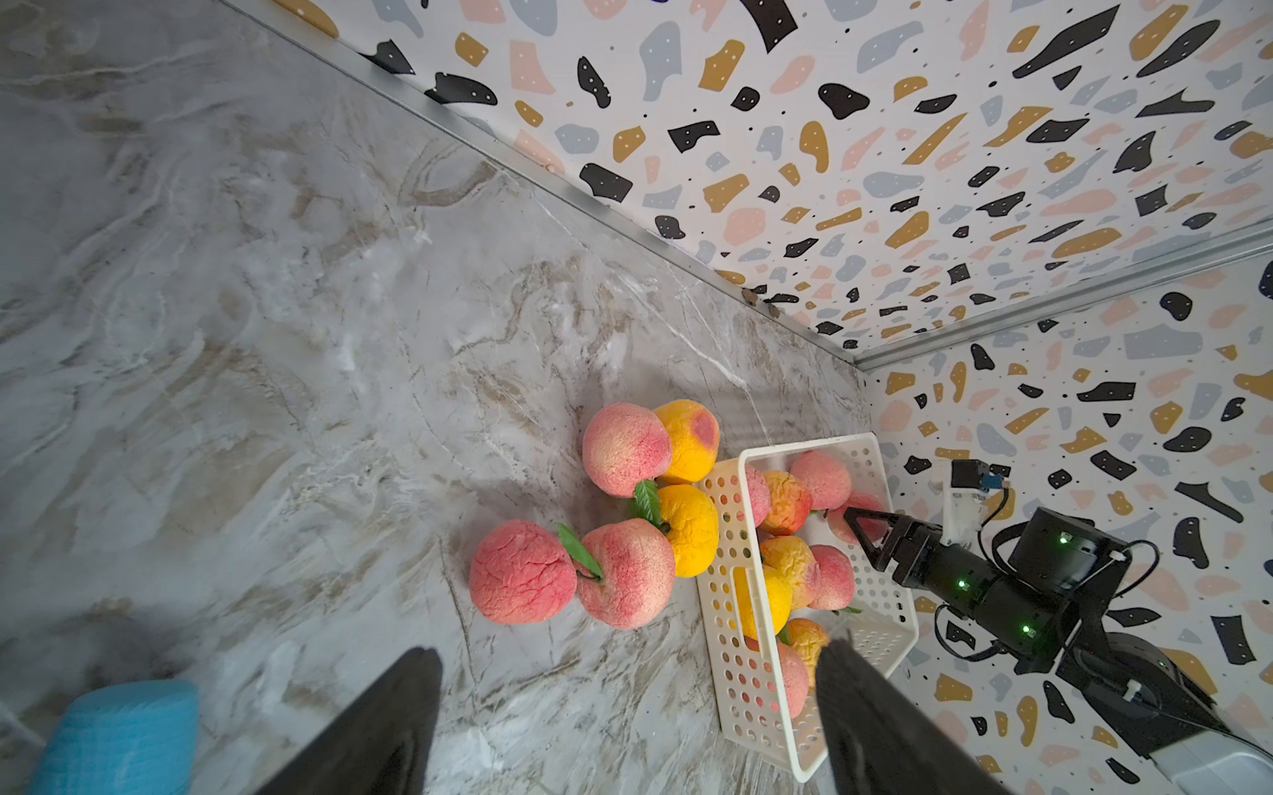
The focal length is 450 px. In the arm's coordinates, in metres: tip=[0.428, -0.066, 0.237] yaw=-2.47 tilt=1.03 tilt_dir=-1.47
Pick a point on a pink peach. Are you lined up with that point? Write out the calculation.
Pink peach: at (630, 548)
Where the gripper would land if lowered straight down: (366, 612)
Gap right in the image ≈ 0.140 m
Gap up in the image ≈ 0.035 m
Image right, in the arm's axes = (cos(yaw), sin(yaw)) = (cos(-2.47), sin(-2.47)) = (-0.783, -0.622)
Image up, in the arm's axes = (-sin(yaw), cos(yaw)) = (0.622, -0.783)
Move = gap right * image right + gap up * image up = 0.140 * (-0.783, -0.622) + 0.035 * (0.622, -0.783) = (-0.088, -0.114) m
Target = tip + move = (0.428, -0.066) + (-0.088, -0.114) = (0.340, -0.180) m
Distance to move = sqrt((-0.088)^2 + (-0.114)^2) = 0.144 m
Lined up (within 0.02 m)? 0.144 >= 0.02, so no
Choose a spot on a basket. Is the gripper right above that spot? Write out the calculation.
Basket: at (758, 724)
Where the gripper would land if lowered straight down: (366, 612)
Gap right in the image ≈ 0.299 m
Gap up in the image ≈ -0.090 m
Image right, in the arm's axes = (cos(yaw), sin(yaw)) = (cos(-2.47), sin(-2.47)) = (-0.783, -0.622)
Image up, in the arm's axes = (-sin(yaw), cos(yaw)) = (0.622, -0.783)
Move = gap right * image right + gap up * image up = 0.299 * (-0.783, -0.622) + (-0.090) * (0.622, -0.783) = (-0.290, -0.116) m
Target = tip + move = (0.428, -0.066) + (-0.290, -0.116) = (0.138, -0.182) m
Distance to move = sqrt((-0.290)^2 + (-0.116)^2) = 0.312 m
Lined up (within 0.02 m)? 0.312 >= 0.02, so no
